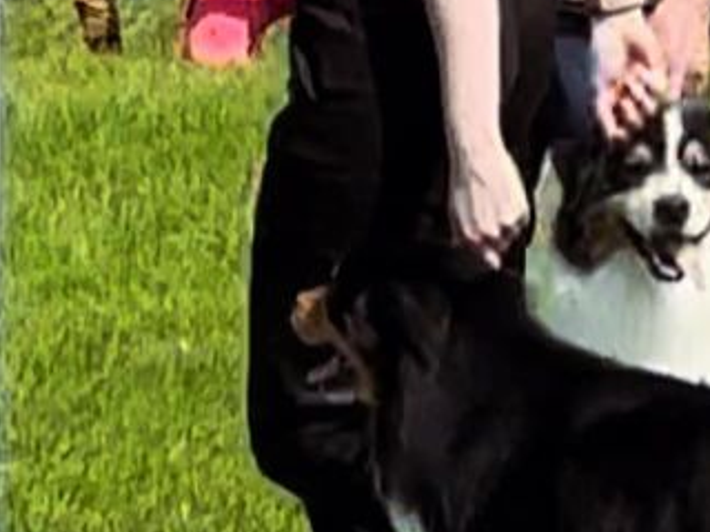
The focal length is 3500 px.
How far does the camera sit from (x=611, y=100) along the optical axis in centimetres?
548

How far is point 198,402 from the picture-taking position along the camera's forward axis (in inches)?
338

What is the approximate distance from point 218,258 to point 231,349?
0.91 meters

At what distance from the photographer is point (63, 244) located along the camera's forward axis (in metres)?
10.1

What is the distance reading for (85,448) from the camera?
26.7 ft

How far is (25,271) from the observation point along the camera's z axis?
9.88 meters

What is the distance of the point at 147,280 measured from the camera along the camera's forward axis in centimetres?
976

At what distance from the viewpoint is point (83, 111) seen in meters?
11.2

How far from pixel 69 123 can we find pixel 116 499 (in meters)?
3.57

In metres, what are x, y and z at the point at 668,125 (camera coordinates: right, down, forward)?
(0.51, -0.23, 5.63)

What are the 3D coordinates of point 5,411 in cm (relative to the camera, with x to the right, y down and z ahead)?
(-84, 35, 844)

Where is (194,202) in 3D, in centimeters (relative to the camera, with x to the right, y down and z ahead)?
(-48, -19, 1042)

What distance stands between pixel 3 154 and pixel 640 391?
20.1 ft

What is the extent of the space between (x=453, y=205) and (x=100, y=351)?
4457 mm

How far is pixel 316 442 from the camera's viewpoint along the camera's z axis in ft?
16.7

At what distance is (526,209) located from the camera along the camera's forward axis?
4719mm
